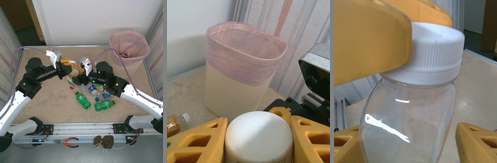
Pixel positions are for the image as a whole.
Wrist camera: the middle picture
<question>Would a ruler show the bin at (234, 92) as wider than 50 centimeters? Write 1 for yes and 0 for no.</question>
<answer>0</answer>
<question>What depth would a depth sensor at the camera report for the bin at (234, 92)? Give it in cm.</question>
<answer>Roughly 48.8 centimeters.</answer>
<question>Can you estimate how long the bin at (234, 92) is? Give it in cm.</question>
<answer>Estimated 37.2 centimeters.</answer>
